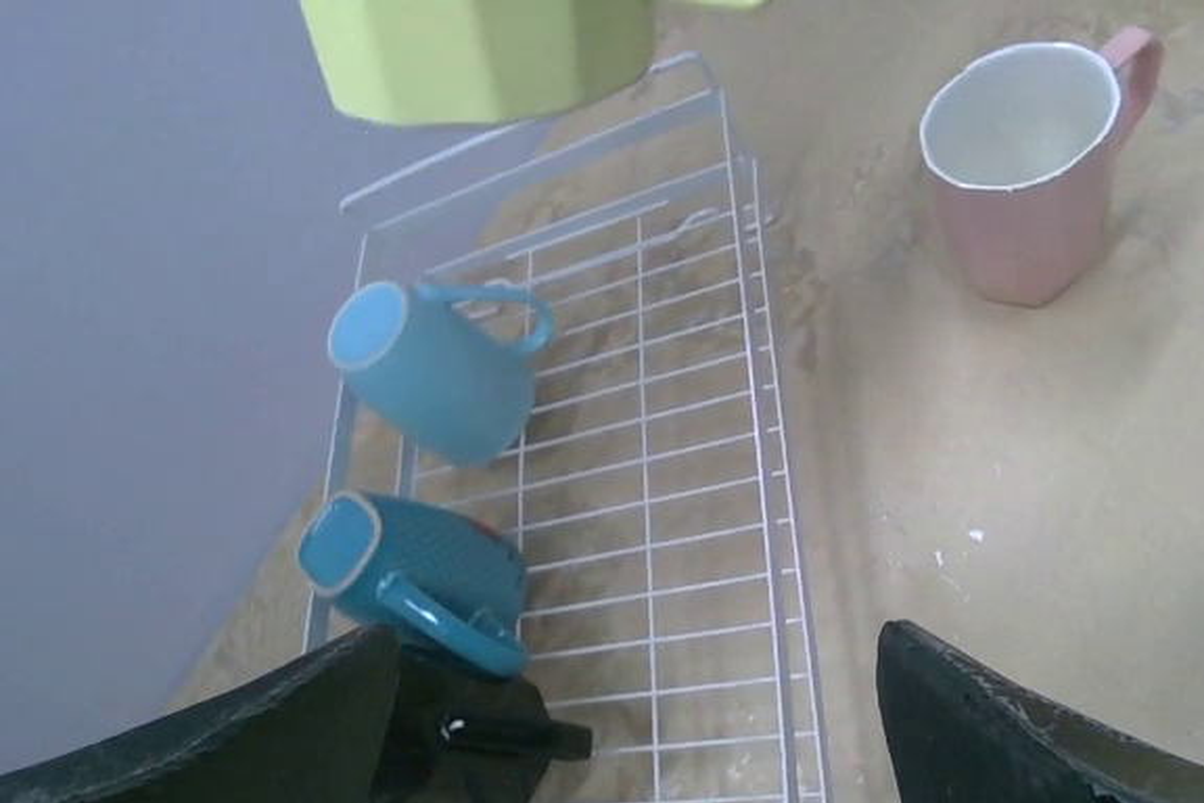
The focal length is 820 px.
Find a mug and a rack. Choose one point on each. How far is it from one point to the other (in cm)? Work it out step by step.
Mug: pixel (1025, 134), depth ~ 40.6 cm
Rack: pixel (642, 496), depth ~ 50.9 cm
Difference across the image ~ 26.7 cm
Depth difference = 50.9 - 40.6 = 10.3 cm
Straight-line distance = sqrt(difference across the image**2 + depth difference**2) = sqrt(26.7**2 + 10.3**2) = 28.6 cm
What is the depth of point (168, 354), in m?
0.54
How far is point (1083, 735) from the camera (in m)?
0.09
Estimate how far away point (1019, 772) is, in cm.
8.9
